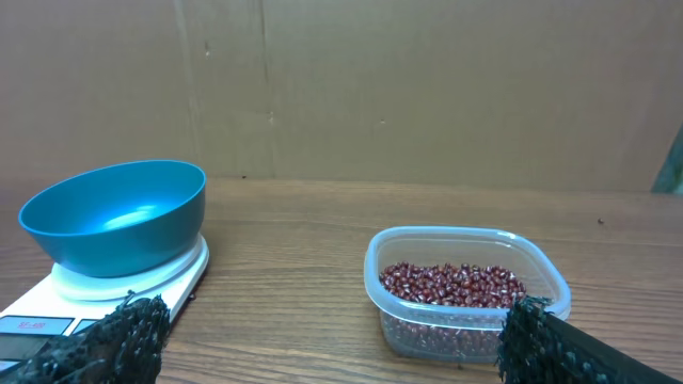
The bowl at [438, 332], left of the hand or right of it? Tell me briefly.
Right.
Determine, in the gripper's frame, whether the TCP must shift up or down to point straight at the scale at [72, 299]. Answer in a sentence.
Shift down.
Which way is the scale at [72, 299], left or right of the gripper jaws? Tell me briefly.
From what I can see, left.
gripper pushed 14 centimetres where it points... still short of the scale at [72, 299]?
yes
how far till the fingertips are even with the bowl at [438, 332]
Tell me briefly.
12.0 centimetres along the approach axis.
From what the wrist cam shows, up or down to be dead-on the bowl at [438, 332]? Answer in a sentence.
It's down.
